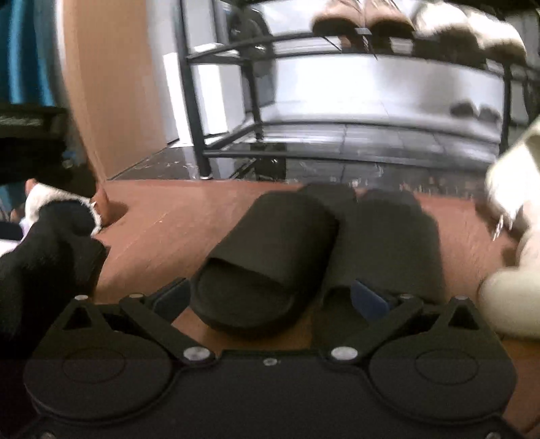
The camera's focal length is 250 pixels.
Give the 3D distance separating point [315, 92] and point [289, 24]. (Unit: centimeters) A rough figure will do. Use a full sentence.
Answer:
Point [315, 92] and point [289, 24] are 54 centimeters apart.
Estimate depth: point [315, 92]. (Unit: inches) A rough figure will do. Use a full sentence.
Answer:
The range from the camera to point [315, 92] is 62 inches.
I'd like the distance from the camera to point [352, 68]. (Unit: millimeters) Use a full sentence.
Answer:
Along the camera's viewing axis, point [352, 68] is 1390 millimeters out.
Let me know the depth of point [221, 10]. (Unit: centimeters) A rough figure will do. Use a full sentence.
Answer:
The range from the camera to point [221, 10] is 95 centimeters.
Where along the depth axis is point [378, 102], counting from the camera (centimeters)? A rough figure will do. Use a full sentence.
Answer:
The camera is separated from point [378, 102] by 140 centimeters.
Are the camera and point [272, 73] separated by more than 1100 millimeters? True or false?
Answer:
True
